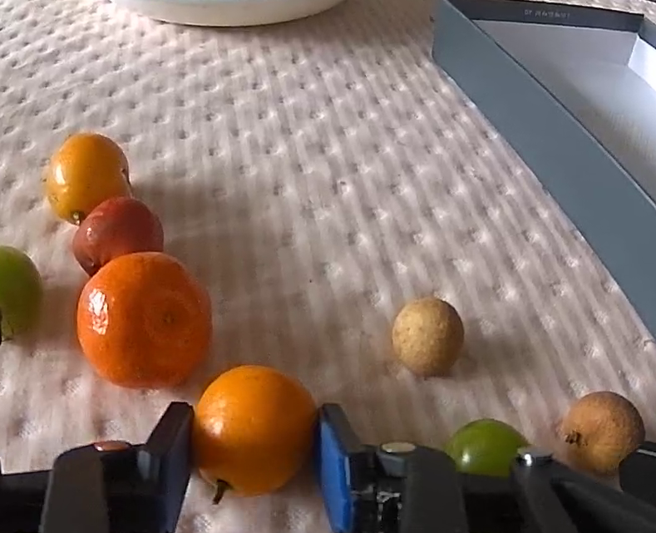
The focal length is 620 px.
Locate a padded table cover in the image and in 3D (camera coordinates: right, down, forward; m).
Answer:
(258, 169), at (-0.029, -0.041, 0.260)

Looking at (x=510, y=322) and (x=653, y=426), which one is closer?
(x=653, y=426)

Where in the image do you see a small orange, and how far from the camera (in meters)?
(255, 428), 0.136 meters

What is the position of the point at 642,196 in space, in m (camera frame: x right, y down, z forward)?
(0.117, -0.026, 0.208)

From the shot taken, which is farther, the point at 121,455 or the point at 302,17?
the point at 302,17

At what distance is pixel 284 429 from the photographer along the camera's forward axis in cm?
13.8

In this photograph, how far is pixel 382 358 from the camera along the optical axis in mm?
196

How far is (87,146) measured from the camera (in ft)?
0.70

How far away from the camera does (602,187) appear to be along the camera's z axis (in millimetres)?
232

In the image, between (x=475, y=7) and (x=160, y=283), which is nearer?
(x=160, y=283)

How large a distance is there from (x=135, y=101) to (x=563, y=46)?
0.27 metres

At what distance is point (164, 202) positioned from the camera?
0.24 metres

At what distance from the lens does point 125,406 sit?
17.2 cm

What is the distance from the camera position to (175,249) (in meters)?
0.22

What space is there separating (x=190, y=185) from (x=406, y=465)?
0.18 metres

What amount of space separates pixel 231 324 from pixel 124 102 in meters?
0.15

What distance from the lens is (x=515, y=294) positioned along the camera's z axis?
0.735 feet

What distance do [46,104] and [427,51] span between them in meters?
0.23

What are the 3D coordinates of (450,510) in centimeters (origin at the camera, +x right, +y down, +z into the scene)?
(1.8, 3.4, 8.3)
